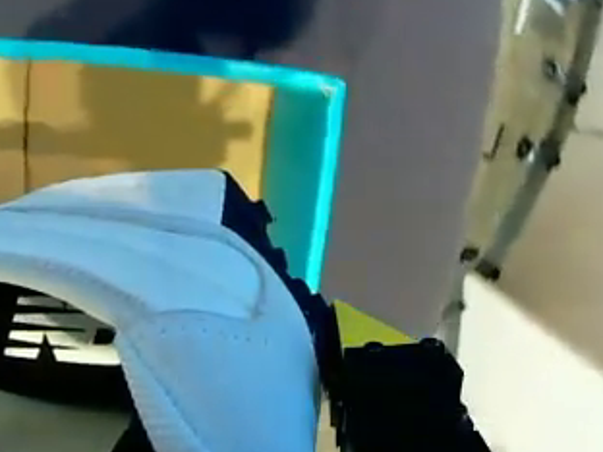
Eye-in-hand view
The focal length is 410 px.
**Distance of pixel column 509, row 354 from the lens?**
123.2 cm

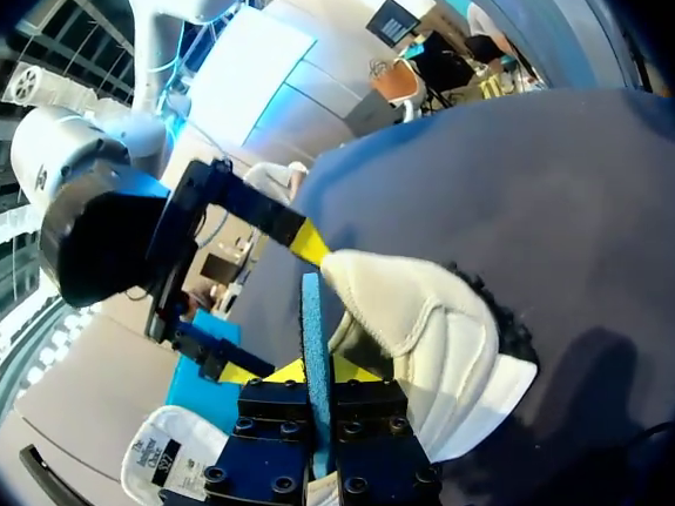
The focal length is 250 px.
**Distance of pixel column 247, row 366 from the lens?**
14.8 cm

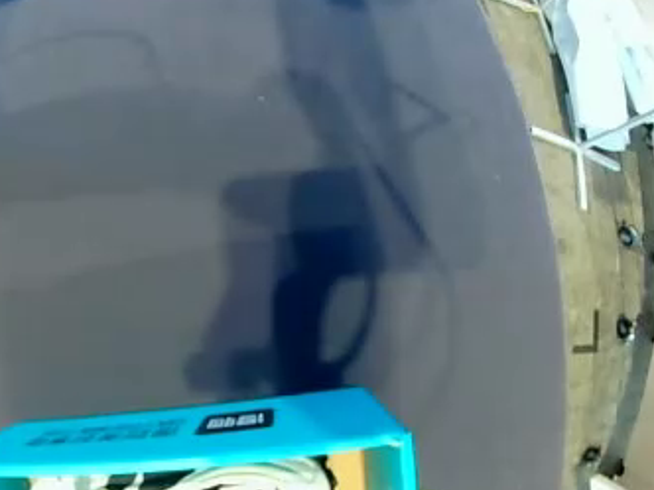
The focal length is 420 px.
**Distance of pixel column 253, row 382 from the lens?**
35.1 cm

